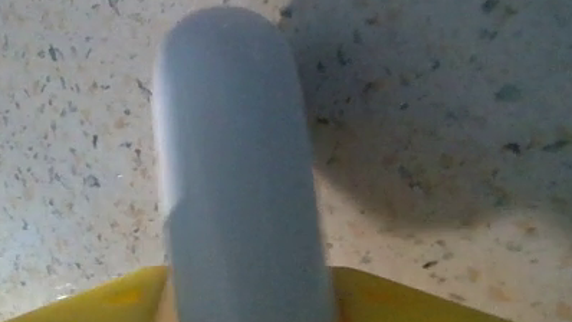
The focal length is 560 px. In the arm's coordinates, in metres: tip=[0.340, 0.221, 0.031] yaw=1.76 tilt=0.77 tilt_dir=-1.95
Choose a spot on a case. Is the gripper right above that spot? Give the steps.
Case: at (232, 184)
Where the gripper would land: (317, 258)
Gap right in the picture ≈ 0.007 m, ignoring height (the point only appears left of the landing spot because of the viewpoint)
Gap up in the picture ≈ 0.023 m
Picture right, in the arm's axes = (cos(yaw), sin(yaw)) = (cos(1.76), sin(1.76)) = (-0.188, 0.982)
Picture up, in the arm's axes = (-sin(yaw), cos(yaw)) = (-0.982, -0.188)
Move = gap right * picture right + gap up * picture up = 0.007 * (-0.188, 0.982) + 0.023 * (-0.982, -0.188) = (-0.024, 0.003) m
Goal = tip + move = (0.340, 0.221) + (-0.024, 0.003) = (0.316, 0.224) m
Distance to move = sqrt((-0.024)^2 + 0.003^2) = 0.024 m
Lined up (within 0.02 m)? 0.024 >= 0.02, so no
